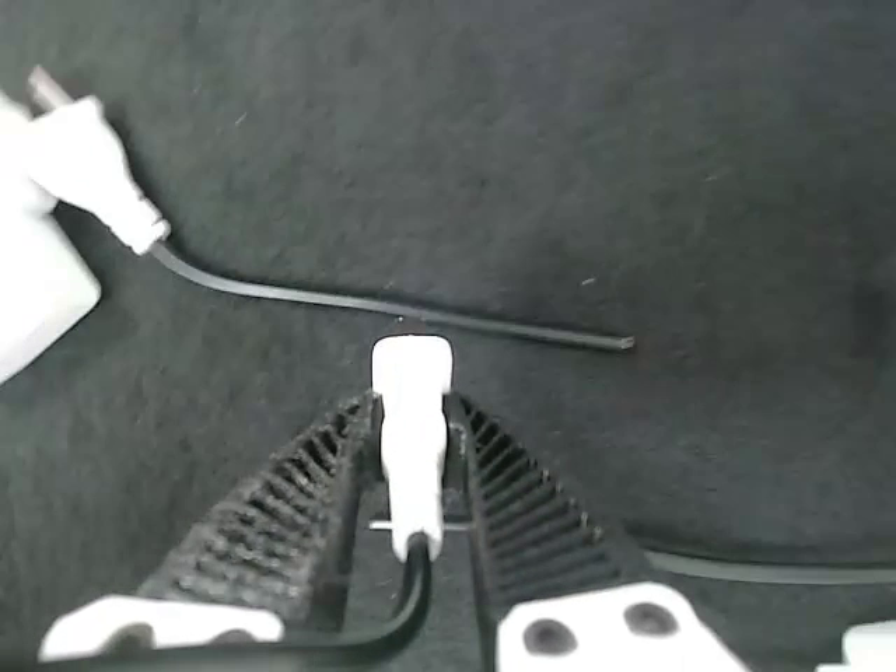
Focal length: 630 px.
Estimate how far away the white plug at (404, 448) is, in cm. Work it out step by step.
Actual span: about 1.2 cm
Edges: (381, 448), (445, 448)
Span in the image = 445 - 381 = 64 px
Distance = focal length * actual span / span in the image = 630 * 1.2 / 64 = 11.8 cm
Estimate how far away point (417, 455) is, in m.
0.12
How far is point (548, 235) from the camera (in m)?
0.16
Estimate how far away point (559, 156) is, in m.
0.16
